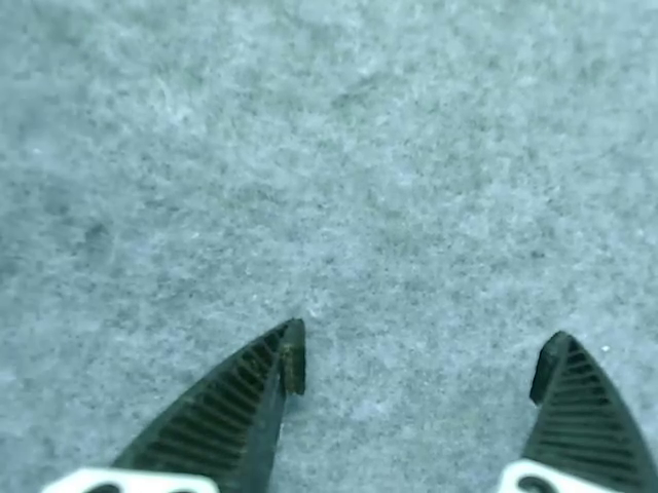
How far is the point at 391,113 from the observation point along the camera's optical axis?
0.409ft

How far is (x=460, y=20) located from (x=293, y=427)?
4.68 inches

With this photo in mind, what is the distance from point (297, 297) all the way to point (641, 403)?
0.106 m

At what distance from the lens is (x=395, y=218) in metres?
0.126

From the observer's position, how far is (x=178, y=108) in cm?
11.7

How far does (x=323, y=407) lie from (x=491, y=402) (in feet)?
0.156

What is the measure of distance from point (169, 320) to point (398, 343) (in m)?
0.061

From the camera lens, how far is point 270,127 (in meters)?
0.120

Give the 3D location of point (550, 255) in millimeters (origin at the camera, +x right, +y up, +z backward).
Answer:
(59, -2, -132)

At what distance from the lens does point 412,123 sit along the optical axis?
12.6 centimetres

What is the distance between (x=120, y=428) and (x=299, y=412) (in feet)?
0.150

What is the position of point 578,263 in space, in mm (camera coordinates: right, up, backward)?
(68, -5, -133)

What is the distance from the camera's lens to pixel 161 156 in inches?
4.62

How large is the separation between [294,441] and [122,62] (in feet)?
0.350

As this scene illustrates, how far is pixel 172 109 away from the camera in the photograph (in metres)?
0.117

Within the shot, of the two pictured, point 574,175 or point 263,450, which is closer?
point 263,450

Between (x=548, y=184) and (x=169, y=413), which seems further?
(x=548, y=184)

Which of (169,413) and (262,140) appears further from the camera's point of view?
(262,140)

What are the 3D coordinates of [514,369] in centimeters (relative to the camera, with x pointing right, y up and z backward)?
(4.9, -3.5, -13.1)

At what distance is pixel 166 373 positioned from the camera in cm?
12.0

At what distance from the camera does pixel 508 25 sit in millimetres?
128
